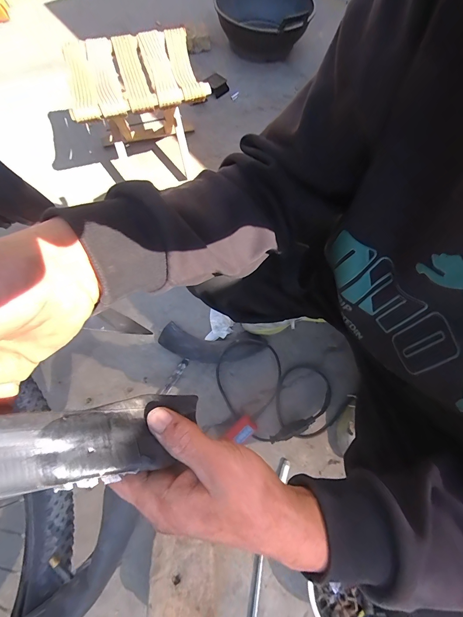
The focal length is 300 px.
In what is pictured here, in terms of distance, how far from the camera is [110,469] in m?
0.182

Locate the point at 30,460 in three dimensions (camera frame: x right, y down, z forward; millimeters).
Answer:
(-111, 84, 166)

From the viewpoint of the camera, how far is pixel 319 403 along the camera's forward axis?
2.255 ft

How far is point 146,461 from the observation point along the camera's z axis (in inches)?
7.59

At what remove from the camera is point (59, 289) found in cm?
16.5

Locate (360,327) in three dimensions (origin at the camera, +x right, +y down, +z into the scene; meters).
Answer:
(0.149, 0.022, 0.347)

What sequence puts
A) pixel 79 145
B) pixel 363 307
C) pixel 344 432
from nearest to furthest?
pixel 363 307 < pixel 344 432 < pixel 79 145

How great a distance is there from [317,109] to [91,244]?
20.7 centimetres

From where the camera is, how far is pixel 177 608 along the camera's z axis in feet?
1.584

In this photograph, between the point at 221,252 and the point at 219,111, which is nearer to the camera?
the point at 221,252

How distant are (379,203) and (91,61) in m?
0.871

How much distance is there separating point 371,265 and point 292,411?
1.574ft

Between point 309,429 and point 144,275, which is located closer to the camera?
point 144,275

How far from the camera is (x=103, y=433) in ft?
0.618

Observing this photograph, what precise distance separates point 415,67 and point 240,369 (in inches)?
24.50

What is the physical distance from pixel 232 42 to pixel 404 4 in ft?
3.986

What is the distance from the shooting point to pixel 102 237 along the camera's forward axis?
0.189 meters

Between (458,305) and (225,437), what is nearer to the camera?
(458,305)

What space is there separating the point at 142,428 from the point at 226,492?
0.228 feet

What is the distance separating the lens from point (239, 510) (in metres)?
0.184

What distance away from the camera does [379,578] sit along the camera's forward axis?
20.6 centimetres

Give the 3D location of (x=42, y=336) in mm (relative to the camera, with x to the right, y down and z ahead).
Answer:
(-116, 17, 184)

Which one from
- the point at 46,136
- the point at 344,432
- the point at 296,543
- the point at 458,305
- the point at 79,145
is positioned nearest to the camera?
the point at 296,543
